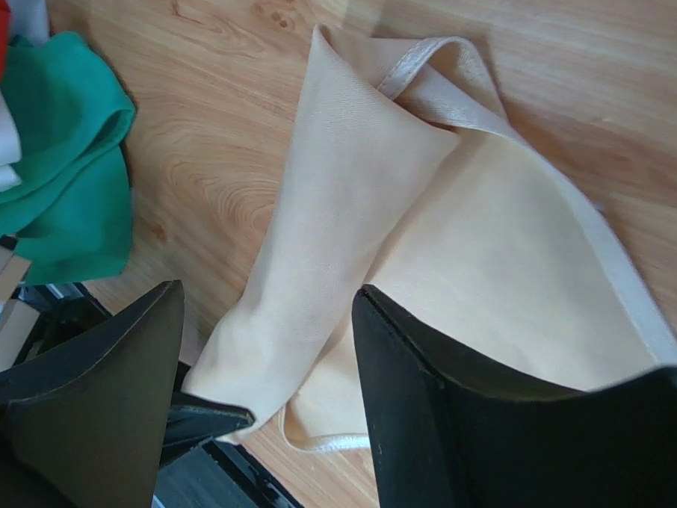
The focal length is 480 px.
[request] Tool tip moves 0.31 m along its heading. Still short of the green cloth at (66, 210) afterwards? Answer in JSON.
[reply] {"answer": false}
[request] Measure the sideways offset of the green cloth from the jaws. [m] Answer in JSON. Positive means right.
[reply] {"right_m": -0.131}
